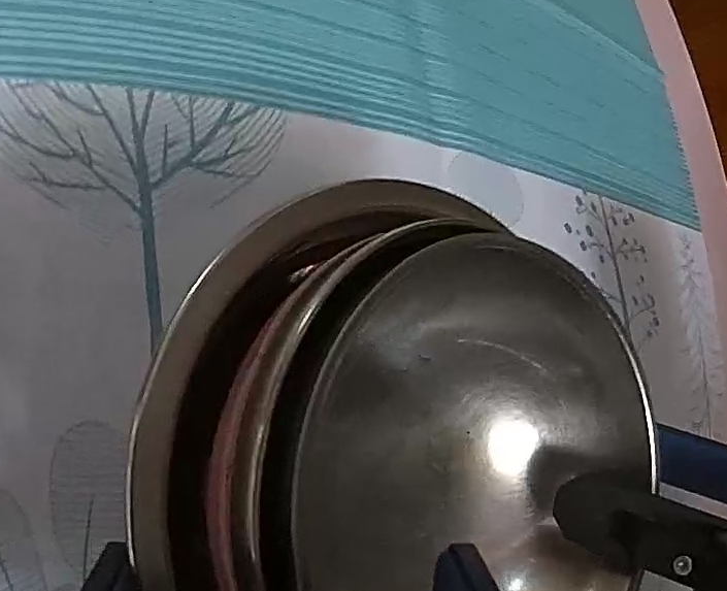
how far away is the surface at (649, 507) from the camera in this shot
Answer in centimeters.
=> Roughly 14 centimeters
From this vantage point, how far off is the surface at (478, 307) (centimeters)?
=> Roughly 14 centimeters
Hey, which is nearer the camera, the surface at (605, 283) or the surface at (23, 140)?
=> The surface at (23, 140)
Which has the larger distance to the camera, the surface at (62, 459) or the surface at (172, 85)?
=> The surface at (172, 85)
Work out how far the surface at (133, 194) is from the camera's viewpoint. Answer in centimeters.
=> Roughly 16 centimeters
